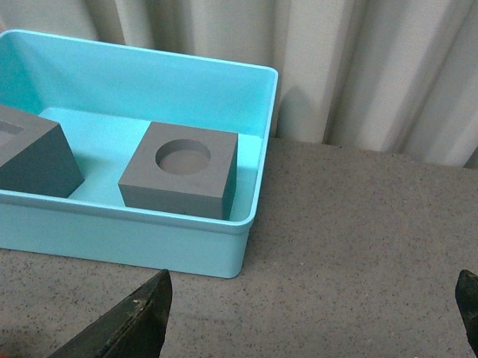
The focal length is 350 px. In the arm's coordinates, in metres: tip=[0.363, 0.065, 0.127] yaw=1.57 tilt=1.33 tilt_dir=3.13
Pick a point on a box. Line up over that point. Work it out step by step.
Box: at (131, 241)
Going straight down, the gripper lands: below the picture
Gap right in the picture ≈ -0.119 m
Gap up in the picture ≈ 0.125 m
Picture right, in the arm's axes = (cos(yaw), sin(yaw)) = (cos(1.57), sin(1.57)) = (0.001, 1.000)
Picture up, in the arm's axes = (-sin(yaw), cos(yaw)) = (-1.000, 0.001)
Move = gap right * picture right + gap up * picture up = -0.119 * (0.001, 1.000) + 0.125 * (-1.000, 0.001) = (-0.125, -0.119) m
New position = tip + move = (0.363, 0.065) + (-0.125, -0.119) = (0.238, -0.054) m
Length of the move = sqrt((-0.125)^2 + (-0.119)^2) = 0.173 m
Already lined up (within 0.02 m)? 0.173 >= 0.02, so no
